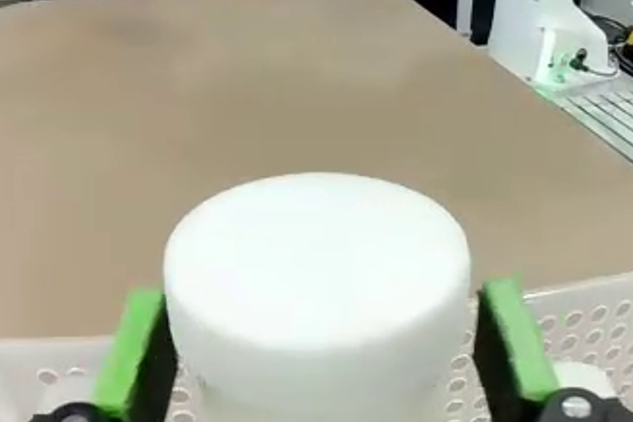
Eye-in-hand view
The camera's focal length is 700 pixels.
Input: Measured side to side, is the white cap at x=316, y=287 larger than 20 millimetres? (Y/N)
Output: Y
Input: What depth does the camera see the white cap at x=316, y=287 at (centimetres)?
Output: 11
